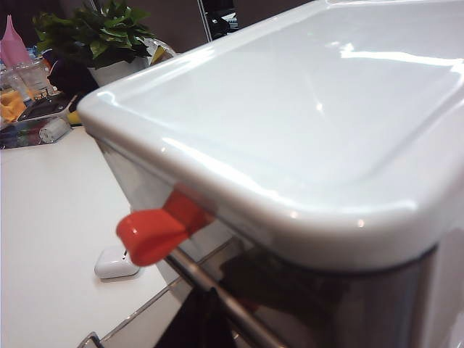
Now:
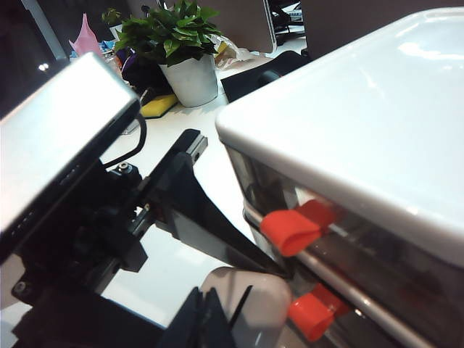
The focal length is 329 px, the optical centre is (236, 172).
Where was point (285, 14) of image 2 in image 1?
[224, 22]
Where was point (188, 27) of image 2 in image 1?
[117, 28]
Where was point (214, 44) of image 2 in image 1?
[147, 47]
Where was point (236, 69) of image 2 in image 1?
hidden
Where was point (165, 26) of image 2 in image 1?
[91, 26]
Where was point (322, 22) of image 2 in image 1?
hidden
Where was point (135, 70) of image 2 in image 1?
[63, 74]
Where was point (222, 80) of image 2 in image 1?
hidden
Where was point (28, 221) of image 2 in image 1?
out of view
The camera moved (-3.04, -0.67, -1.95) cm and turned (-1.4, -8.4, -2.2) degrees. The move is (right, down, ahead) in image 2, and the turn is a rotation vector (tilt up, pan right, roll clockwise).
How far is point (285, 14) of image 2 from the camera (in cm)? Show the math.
Same point in image 1: (224, 22)
Lens distortion: small
With the camera's turn undone = (224, 22) rotated by (1.4, 8.4, 2.2) degrees = (279, 12)
Disparity in x = 279 - 285 = -6 px, too small to triangulate
Estimated depth: about 145.1 cm
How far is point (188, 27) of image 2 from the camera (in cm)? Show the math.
Same point in image 1: (117, 28)
Lens distortion: small
With the camera's turn undone = (117, 28) rotated by (1.4, 8.4, 2.2) degrees = (174, 21)
Disparity in x = 174 - 188 = -14 px
Pixels from centre = 174 - 236 = -62 px
Depth = (focal length * move right - pixels from centre * move ahead) / disparity = (329 * (-3.04) - (-62) * (-1.95)) / (-14) = (-1000.16 - 120.9) / (-14) = -1121.06 / (-14) = 80.1 cm
